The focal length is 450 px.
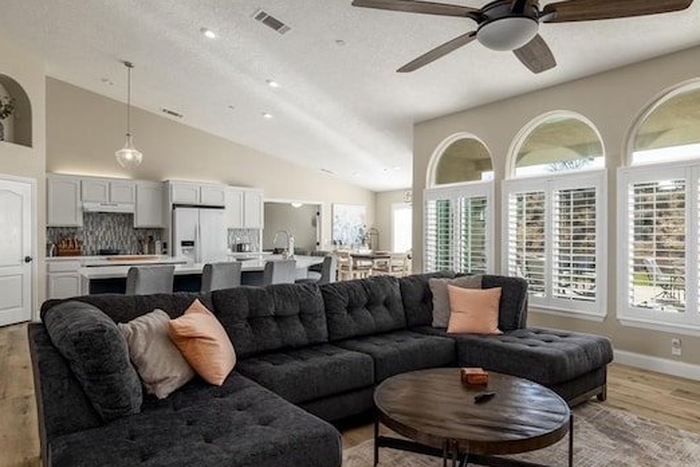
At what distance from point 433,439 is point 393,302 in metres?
1.97

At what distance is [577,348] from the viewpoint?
10.1 ft

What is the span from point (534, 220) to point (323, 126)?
386cm

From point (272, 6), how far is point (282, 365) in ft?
10.3

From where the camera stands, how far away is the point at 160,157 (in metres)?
8.64

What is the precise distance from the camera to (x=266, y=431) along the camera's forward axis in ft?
5.85

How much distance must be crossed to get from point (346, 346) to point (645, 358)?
2923mm

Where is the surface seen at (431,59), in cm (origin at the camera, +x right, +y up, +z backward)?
(55, 117, -305)

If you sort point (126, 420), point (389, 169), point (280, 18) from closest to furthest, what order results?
point (126, 420), point (280, 18), point (389, 169)

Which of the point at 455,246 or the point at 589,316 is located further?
the point at 455,246

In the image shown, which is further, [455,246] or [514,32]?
[455,246]

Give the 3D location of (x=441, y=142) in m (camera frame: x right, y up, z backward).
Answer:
(1.25, 1.23, -6.14)

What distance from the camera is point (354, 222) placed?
1166 cm

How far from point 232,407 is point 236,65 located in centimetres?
470

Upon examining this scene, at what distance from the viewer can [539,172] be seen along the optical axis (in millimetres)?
5027

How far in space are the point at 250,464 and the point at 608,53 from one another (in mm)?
4328

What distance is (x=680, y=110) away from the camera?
13.0 feet

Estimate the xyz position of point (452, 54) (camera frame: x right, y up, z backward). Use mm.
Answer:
(994, 1724, -4365)

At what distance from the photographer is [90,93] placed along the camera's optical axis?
7945mm

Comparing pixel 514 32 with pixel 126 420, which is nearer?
pixel 126 420

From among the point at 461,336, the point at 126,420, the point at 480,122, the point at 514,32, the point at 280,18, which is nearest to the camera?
the point at 126,420

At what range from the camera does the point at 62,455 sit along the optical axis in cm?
160

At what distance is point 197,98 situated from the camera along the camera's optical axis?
7280 millimetres
